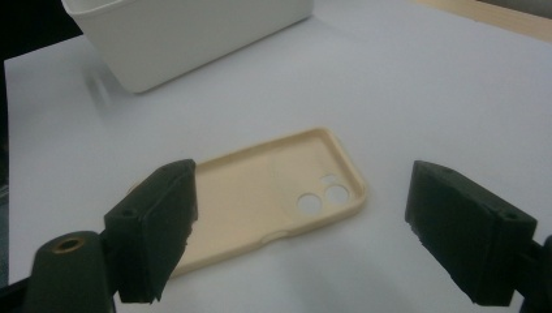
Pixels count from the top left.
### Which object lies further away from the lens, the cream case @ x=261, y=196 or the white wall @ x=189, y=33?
The white wall.

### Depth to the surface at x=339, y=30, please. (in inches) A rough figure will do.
Somewhere near 14 in.

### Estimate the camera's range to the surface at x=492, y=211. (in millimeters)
Estimated at 65 mm.

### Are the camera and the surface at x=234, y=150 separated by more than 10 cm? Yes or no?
Yes

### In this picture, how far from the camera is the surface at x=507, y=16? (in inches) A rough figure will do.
That's 14 in.

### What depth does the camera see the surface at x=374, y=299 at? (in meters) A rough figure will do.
It's about 0.16 m away.

